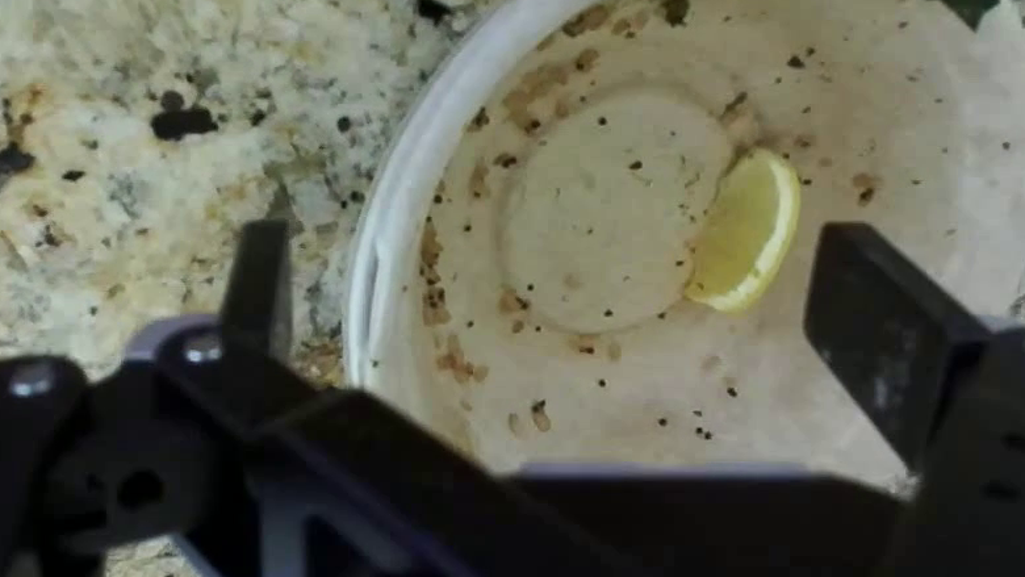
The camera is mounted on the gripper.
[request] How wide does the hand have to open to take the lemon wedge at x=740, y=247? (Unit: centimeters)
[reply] 2.8 cm
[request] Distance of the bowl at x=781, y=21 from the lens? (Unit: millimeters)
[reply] 283 mm
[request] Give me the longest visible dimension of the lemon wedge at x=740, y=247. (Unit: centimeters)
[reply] 5.4 cm
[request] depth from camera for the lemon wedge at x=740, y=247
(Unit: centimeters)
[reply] 31.3 cm
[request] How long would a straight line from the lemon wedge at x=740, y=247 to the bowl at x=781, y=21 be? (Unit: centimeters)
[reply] 7.5 cm
